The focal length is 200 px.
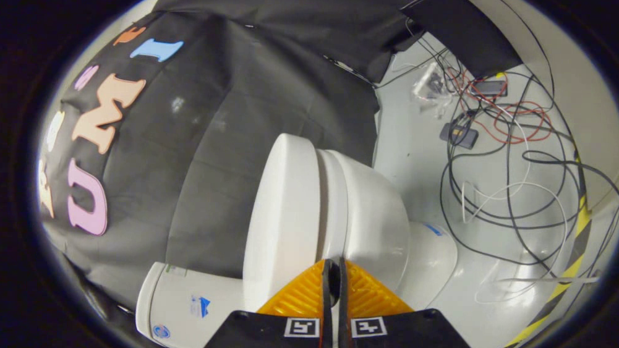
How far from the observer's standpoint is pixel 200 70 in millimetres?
670

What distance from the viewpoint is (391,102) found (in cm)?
84.6

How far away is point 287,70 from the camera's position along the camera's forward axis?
840 millimetres

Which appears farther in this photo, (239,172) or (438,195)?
(239,172)

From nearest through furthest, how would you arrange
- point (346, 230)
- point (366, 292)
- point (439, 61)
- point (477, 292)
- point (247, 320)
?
point (247, 320), point (366, 292), point (346, 230), point (477, 292), point (439, 61)

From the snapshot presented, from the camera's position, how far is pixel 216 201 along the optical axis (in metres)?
0.671

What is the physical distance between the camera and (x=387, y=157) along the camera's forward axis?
0.749m

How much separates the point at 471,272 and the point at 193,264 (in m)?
0.848

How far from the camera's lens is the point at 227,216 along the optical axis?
0.679 m

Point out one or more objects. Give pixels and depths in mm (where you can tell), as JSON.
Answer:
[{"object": "tank", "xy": [185, 313]}, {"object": "lid", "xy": [281, 214], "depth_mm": 145}, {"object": "black cloth wall", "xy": [216, 109], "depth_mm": 704}, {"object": "small dark box", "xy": [459, 135]}, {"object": "yellow-black hazard tape strip", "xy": [562, 282]}]

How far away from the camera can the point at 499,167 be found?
0.298 metres

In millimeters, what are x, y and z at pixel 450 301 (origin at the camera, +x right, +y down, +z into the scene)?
(288, 313, 265)

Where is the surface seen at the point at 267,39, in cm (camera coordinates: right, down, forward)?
(-25.3, -80.6, 81.6)

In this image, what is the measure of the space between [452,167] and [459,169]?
24 mm

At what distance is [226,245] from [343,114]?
0.816m

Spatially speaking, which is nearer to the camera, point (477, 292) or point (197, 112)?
point (477, 292)

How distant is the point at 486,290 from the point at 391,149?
0.650 meters

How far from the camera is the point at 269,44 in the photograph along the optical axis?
81.7 cm
